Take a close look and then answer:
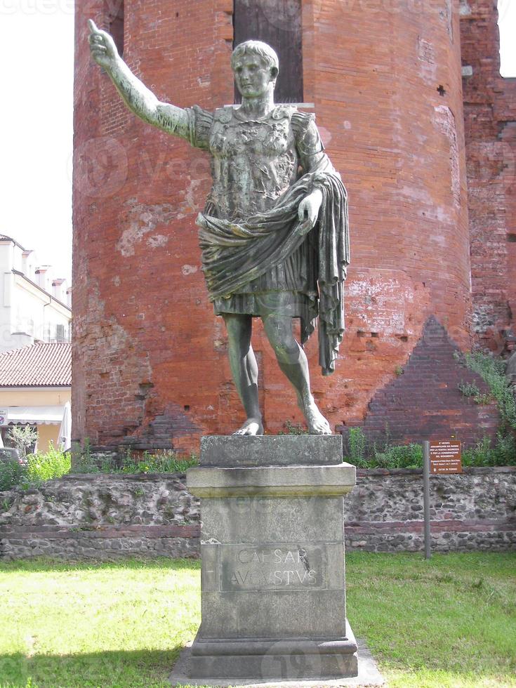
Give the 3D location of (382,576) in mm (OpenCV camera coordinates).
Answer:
(1391, 2591, 8695)

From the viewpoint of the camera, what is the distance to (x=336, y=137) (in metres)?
12.3

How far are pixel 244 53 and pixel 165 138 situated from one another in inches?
311

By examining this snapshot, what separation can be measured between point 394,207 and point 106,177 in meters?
4.92

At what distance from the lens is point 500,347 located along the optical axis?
50.5 ft

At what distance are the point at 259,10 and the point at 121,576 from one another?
360 inches

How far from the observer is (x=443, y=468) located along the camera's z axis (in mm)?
10586

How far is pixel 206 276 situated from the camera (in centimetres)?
517

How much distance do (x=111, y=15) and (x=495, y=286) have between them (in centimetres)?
896

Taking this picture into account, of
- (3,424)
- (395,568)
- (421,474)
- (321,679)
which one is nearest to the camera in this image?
(321,679)

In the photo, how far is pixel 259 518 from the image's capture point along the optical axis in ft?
15.2

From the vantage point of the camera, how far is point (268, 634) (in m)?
4.53

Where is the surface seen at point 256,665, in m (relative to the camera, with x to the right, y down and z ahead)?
(-0.01, 1.82, 4.43)

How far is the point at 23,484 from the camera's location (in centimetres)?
1145

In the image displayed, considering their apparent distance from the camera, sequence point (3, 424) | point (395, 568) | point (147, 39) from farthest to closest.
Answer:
point (3, 424)
point (147, 39)
point (395, 568)

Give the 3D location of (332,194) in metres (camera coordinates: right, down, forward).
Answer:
(0.48, -0.97, 5.05)

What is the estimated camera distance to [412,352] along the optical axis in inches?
488

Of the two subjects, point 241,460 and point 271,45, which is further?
point 271,45

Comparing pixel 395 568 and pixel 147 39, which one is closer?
pixel 395 568

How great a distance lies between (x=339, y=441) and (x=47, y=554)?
7420mm

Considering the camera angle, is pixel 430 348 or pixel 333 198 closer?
pixel 333 198

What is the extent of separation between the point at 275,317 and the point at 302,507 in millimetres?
1210

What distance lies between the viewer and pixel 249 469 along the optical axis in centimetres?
457
